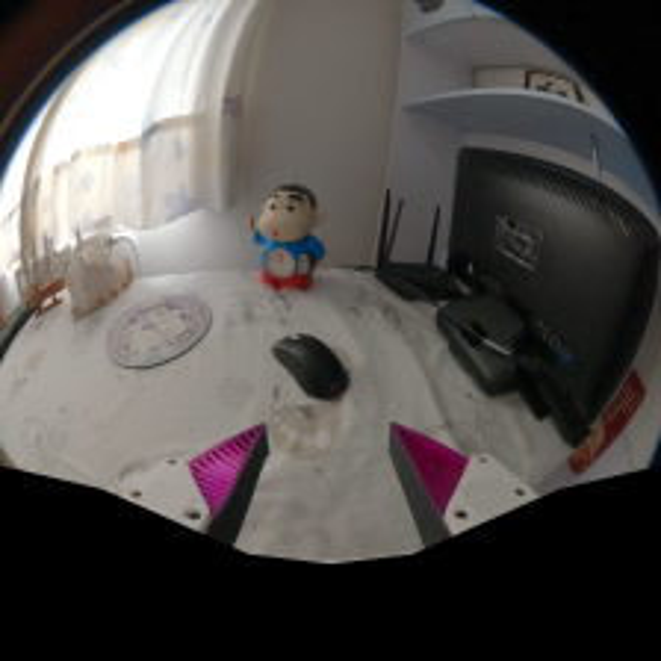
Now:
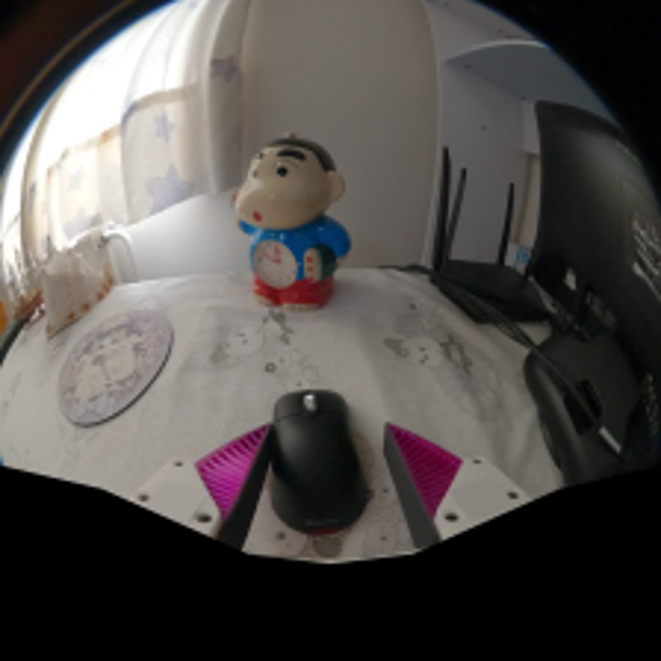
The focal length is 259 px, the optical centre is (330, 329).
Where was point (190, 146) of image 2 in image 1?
[197, 168]
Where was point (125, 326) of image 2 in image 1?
[164, 304]
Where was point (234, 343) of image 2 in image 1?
[257, 310]
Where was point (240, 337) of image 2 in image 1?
[260, 306]
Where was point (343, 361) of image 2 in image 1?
[325, 317]
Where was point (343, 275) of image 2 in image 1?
[318, 272]
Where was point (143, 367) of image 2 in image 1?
[193, 326]
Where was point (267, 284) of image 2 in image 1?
[272, 276]
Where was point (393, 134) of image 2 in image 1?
[354, 168]
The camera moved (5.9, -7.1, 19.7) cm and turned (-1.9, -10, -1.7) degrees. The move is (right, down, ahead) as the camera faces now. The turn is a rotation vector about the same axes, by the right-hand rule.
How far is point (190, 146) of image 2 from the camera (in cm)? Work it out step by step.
Match in image 1: (197, 168)
Lens distortion: too large to triangulate
Depth ≈ 43.0 cm
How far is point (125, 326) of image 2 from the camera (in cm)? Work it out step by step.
Match in image 1: (164, 304)
Lens distortion: too large to triangulate
Depth ≈ 30.4 cm
